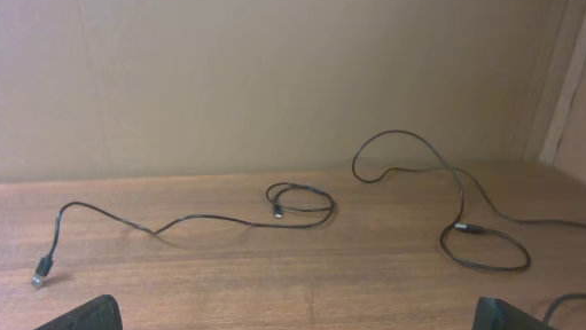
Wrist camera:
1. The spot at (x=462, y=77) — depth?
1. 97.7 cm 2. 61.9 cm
2.
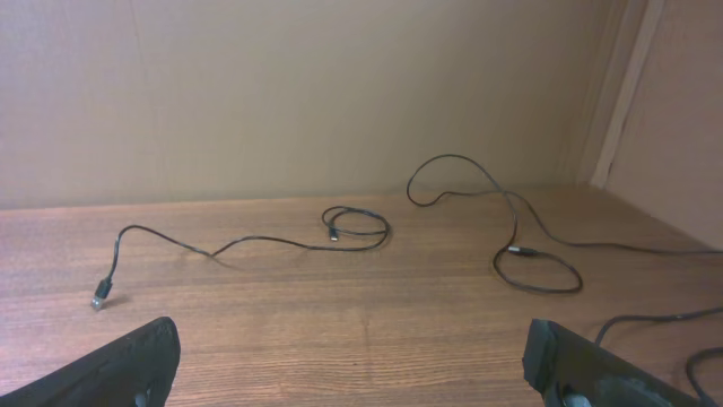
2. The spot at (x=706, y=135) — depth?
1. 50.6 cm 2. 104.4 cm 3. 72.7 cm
1.
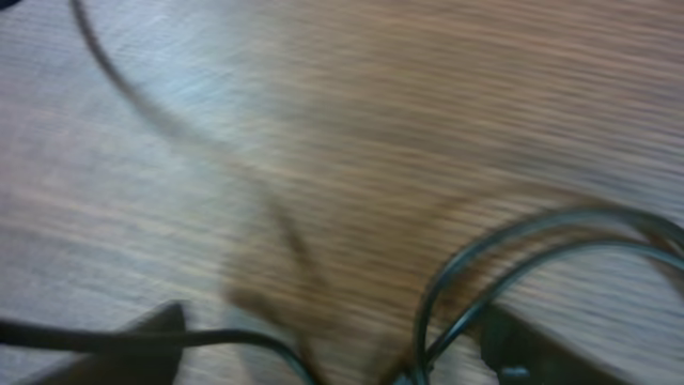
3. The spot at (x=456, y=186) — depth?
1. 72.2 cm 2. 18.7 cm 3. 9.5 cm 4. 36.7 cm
3.
